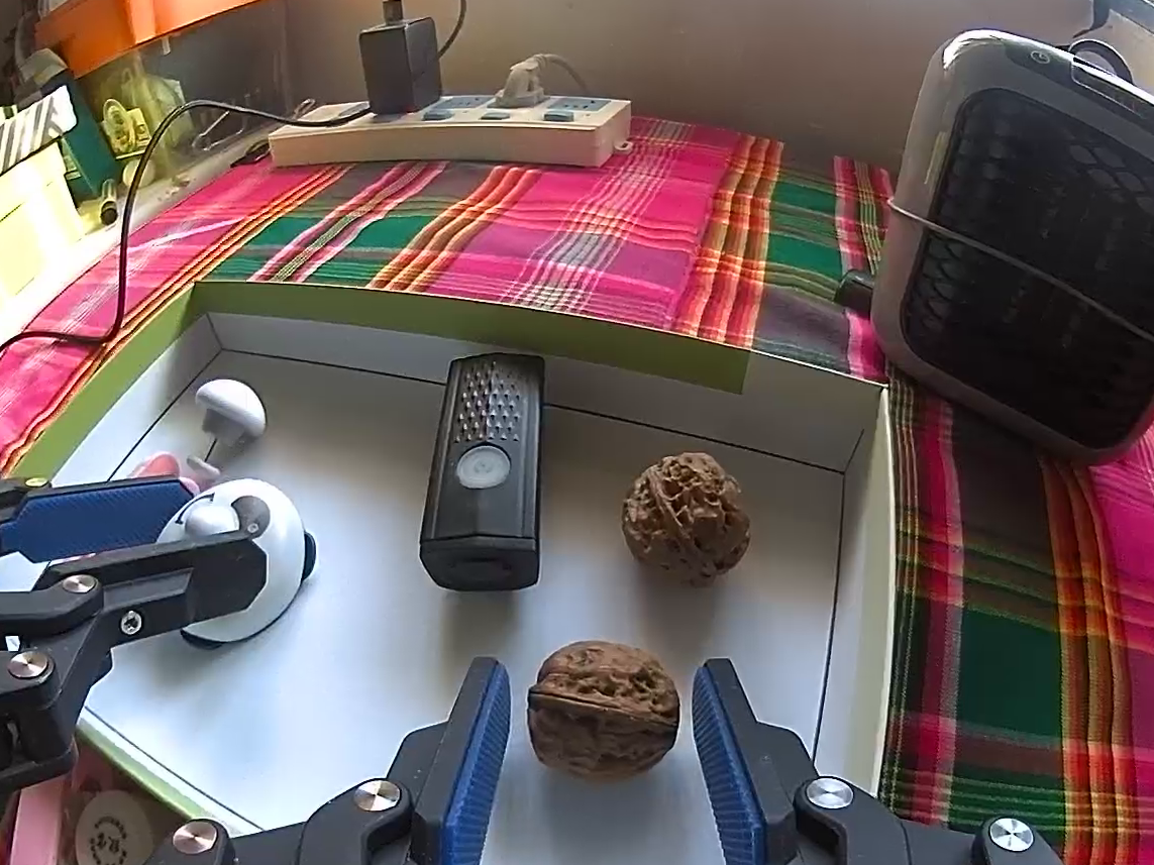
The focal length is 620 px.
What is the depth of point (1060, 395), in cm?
15.8
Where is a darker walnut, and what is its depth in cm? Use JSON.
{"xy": [602, 707], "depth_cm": 10.9}
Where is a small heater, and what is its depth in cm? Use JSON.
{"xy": [1062, 232], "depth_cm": 12.7}
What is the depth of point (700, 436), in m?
0.18
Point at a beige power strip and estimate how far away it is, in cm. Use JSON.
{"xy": [568, 132], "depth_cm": 30.1}
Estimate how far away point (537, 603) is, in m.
0.15
